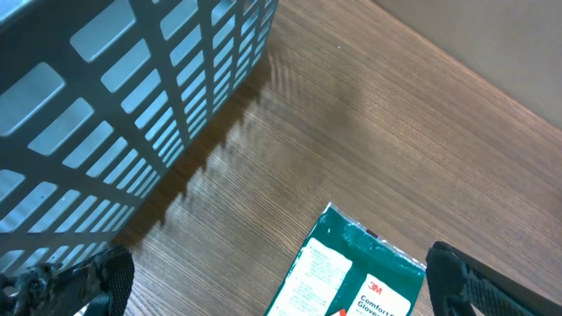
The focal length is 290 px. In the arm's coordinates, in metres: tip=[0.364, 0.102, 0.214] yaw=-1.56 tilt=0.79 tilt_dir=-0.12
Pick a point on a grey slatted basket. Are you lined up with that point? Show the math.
Grey slatted basket: at (132, 105)
Where the gripper would land, going straight down: (253, 257)
Gap right in the picture: about -0.074 m
Gap up in the picture: about 0.076 m
Picture right, in the arm's axes = (cos(yaw), sin(yaw)) = (cos(-1.56), sin(-1.56)) = (0.011, -1.000)
Picture up, in the arm's axes = (-sin(yaw), cos(yaw)) = (1.000, 0.011)
Move = gap right * picture right + gap up * picture up = -0.074 * (0.011, -1.000) + 0.076 * (1.000, 0.011) = (0.075, 0.075) m
Target = tip + move = (0.364, 0.102) + (0.075, 0.075) = (0.439, 0.177) m
Distance to move = sqrt(0.075^2 + 0.075^2) = 0.106 m
Lined up (within 0.02 m)? 0.106 >= 0.02, so no
